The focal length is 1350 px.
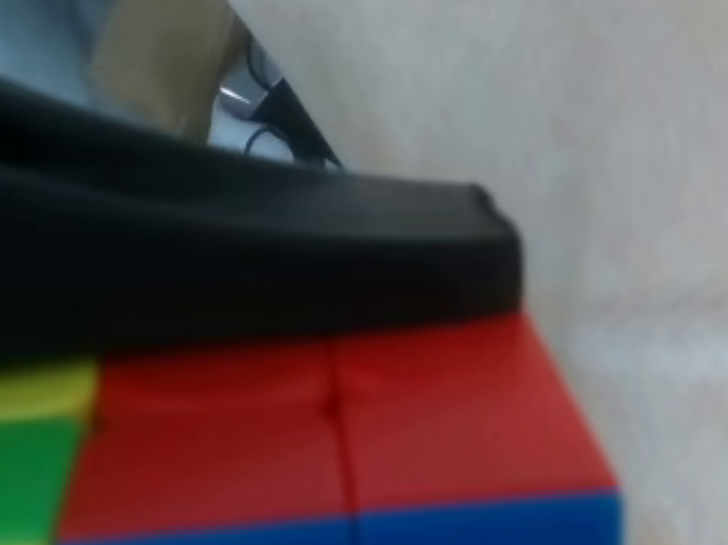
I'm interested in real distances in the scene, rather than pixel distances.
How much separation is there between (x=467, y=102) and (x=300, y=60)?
0.057m

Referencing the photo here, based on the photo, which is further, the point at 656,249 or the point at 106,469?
the point at 656,249

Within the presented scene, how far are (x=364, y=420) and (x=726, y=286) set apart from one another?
235mm

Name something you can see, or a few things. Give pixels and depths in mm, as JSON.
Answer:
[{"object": "cube", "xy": [337, 541], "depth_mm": 87}]

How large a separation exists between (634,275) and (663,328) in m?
0.015

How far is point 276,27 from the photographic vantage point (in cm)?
38.3

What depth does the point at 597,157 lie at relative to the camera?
33.1cm

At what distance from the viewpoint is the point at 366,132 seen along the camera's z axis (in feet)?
1.229

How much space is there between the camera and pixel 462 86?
0.350m

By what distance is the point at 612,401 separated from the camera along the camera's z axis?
34.2 cm

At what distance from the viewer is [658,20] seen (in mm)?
313

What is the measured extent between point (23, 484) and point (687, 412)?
260mm

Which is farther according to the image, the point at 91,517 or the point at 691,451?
the point at 691,451

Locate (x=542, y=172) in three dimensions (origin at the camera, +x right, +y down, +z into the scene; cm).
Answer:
(4.5, -2.5, 34.1)

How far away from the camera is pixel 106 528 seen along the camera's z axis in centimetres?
8.7

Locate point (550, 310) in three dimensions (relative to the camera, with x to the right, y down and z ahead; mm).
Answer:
(49, 10, 350)

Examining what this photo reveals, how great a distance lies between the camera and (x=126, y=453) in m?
0.095

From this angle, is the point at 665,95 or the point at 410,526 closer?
the point at 410,526
